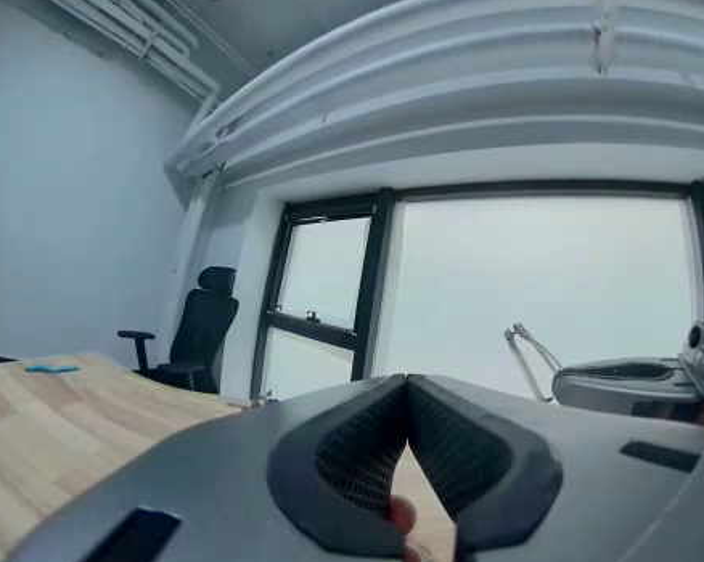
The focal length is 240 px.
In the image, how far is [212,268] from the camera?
1.565m

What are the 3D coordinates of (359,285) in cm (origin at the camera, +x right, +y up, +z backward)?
(4.1, -2.4, -141.2)

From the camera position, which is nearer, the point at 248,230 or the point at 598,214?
the point at 598,214

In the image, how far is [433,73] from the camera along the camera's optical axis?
679 mm

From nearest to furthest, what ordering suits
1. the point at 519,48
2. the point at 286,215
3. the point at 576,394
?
the point at 576,394 → the point at 519,48 → the point at 286,215

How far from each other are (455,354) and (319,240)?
1.124m

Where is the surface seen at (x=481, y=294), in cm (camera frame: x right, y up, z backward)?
(60.7, -7.3, -104.4)

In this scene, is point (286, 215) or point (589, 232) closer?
point (589, 232)

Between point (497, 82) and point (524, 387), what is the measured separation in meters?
1.318

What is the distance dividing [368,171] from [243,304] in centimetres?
120.3

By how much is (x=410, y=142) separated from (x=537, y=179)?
0.643 meters

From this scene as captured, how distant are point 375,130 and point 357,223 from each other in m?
0.562

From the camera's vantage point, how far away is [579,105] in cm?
54.9

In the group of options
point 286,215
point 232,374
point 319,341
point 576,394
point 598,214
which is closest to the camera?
point 576,394

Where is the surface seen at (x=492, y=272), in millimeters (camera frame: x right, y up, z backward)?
(660, 35, -1023)

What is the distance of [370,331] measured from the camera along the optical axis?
4.096 feet

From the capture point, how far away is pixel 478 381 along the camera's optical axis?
0.998 metres

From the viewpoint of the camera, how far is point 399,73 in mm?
723

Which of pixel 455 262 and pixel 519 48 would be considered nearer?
pixel 519 48

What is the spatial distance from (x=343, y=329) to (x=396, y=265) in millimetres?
467

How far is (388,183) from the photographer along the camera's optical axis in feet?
4.199

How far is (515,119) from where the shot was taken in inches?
28.52

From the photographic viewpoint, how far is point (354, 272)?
144.6 cm
